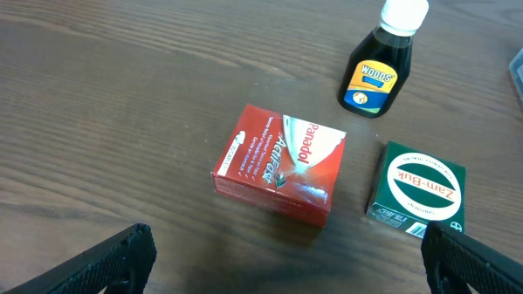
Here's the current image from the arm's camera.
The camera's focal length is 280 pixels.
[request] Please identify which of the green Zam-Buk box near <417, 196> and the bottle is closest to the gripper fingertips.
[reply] the green Zam-Buk box
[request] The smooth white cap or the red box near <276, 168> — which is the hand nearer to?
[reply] the red box
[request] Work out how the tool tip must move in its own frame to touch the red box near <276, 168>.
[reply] 0.3 cm left, then 3.8 cm down, then 10.3 cm forward
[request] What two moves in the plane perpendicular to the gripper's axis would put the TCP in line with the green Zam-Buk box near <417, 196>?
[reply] 10.1 cm right, then 5.8 cm down
